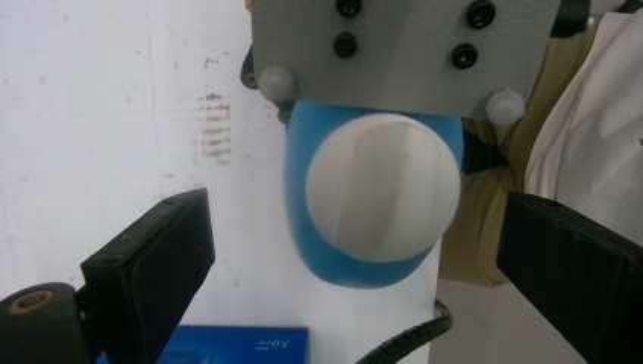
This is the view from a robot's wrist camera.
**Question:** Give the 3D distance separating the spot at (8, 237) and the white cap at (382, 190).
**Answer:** about 470 millimetres

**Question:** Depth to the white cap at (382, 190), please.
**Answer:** about 76 millimetres

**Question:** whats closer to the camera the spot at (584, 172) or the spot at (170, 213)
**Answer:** the spot at (170, 213)

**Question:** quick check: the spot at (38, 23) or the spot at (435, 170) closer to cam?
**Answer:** the spot at (435, 170)

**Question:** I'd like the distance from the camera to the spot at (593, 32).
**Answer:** about 385 millimetres

